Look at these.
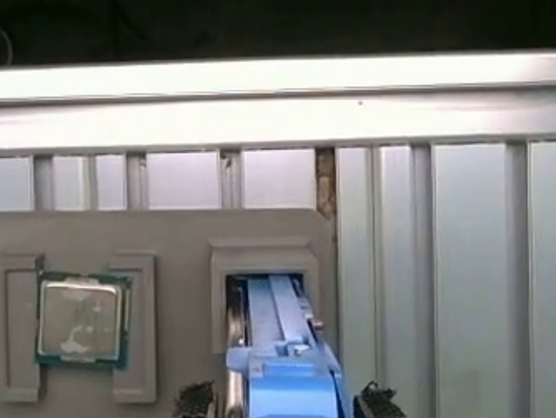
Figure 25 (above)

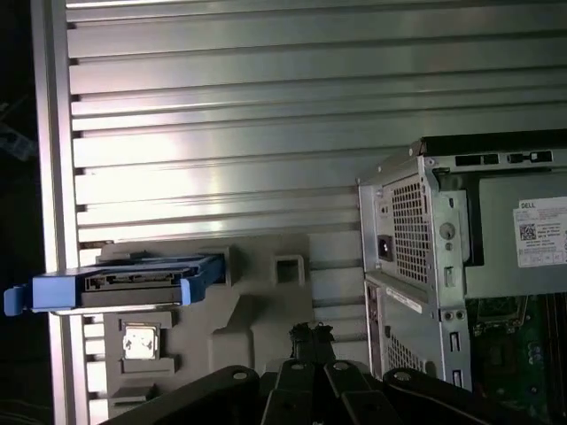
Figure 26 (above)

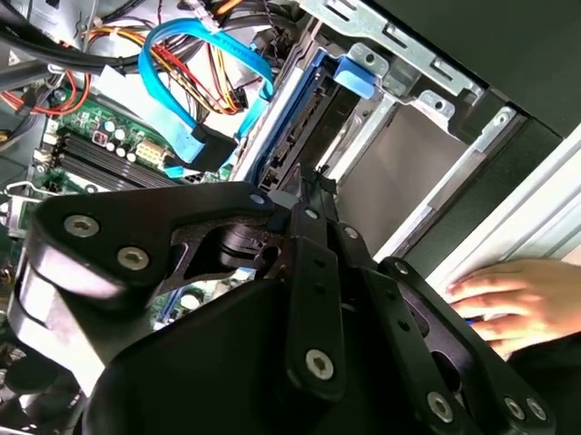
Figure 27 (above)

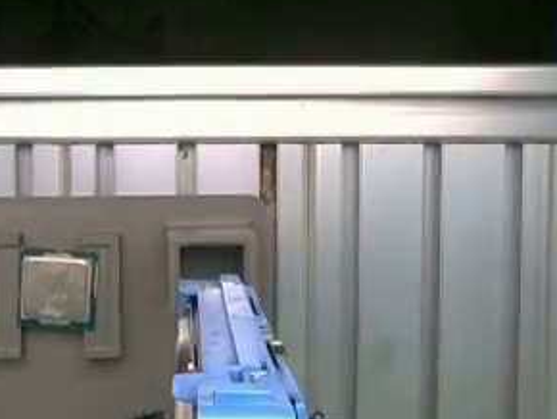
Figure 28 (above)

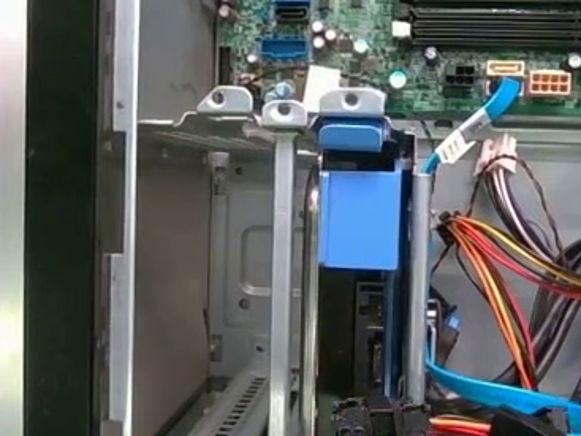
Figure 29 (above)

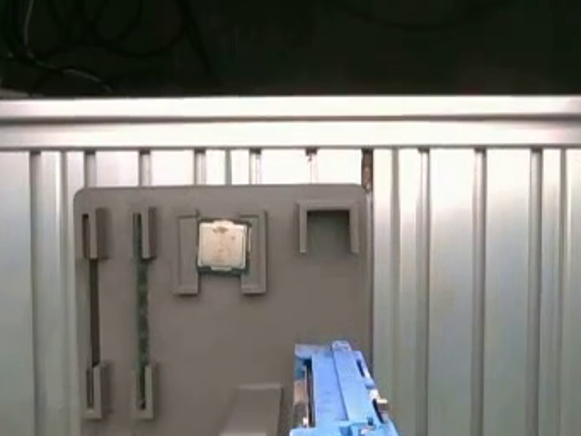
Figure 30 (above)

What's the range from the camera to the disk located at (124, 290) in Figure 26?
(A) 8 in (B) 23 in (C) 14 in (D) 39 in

A

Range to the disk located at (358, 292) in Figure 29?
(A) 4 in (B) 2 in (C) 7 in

C

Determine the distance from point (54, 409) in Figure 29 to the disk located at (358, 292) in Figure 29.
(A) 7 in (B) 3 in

B

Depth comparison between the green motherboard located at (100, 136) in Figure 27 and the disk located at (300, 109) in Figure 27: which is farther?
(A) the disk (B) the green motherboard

B

